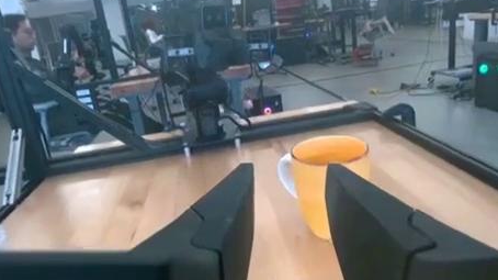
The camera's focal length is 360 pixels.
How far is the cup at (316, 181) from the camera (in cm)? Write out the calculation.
Physical size: about 10.1 cm
Endpoints: (300, 206), (346, 136)
Size in the image = sqrt((346 - 300)^2 + (206 - 136)^2) = 84 px
Depth = focal length * physical size / size in the image = 360 * 10.1 / 84 = 43.3 cm
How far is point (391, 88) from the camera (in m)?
4.05
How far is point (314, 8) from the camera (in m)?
4.91
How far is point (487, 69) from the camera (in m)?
3.34
